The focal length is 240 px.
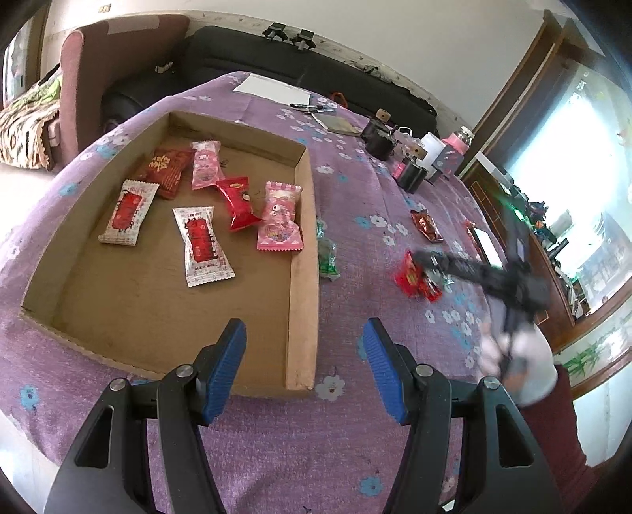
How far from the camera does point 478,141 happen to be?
1.274 m

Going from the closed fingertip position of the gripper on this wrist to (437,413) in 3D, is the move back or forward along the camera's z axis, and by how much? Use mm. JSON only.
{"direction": "back", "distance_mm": 78}

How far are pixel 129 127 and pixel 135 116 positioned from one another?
0.051m

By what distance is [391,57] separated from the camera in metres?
1.174

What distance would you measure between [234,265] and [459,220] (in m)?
0.520

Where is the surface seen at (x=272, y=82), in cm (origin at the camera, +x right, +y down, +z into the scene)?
(-9.1, -50.5, 55.7)

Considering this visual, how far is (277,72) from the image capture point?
1152 mm

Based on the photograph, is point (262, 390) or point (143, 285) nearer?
point (262, 390)

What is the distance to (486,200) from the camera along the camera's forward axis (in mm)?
1097

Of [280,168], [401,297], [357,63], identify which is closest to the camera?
[401,297]

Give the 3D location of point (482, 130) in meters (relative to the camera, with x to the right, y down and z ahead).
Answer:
(1.276, -0.926, 1.214)

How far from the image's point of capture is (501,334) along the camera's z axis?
0.180 m

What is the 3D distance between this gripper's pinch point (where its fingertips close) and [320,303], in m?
0.088

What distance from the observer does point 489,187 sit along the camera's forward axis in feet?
3.573

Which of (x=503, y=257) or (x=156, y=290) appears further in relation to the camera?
(x=503, y=257)

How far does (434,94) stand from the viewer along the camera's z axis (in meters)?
1.324

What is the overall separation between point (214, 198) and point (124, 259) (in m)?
0.110

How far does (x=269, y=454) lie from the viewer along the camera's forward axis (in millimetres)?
120

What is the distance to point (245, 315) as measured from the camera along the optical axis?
178 millimetres

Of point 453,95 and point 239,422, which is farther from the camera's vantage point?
point 453,95

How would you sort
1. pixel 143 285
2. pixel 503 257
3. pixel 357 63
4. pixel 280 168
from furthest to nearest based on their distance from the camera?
pixel 357 63
pixel 503 257
pixel 280 168
pixel 143 285

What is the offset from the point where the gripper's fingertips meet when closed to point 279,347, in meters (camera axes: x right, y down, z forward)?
(-0.019, 0.031, 0.044)

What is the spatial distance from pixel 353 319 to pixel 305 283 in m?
0.066

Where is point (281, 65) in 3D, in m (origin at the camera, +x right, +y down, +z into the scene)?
(-0.136, -1.180, 1.127)

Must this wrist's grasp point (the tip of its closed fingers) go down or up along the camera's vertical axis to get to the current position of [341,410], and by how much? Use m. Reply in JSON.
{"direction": "down", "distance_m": 0.082}

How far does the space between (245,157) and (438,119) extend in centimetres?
186.7

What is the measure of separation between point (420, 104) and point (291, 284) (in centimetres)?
179.7
